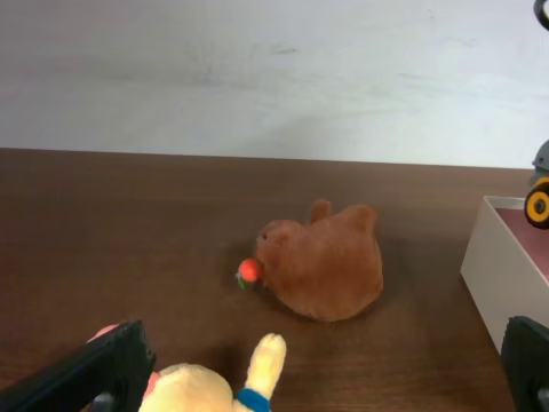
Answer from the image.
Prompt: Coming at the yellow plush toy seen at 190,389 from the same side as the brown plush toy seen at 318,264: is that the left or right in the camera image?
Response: Right

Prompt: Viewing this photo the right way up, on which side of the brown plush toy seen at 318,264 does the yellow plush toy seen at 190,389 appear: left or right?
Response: Left

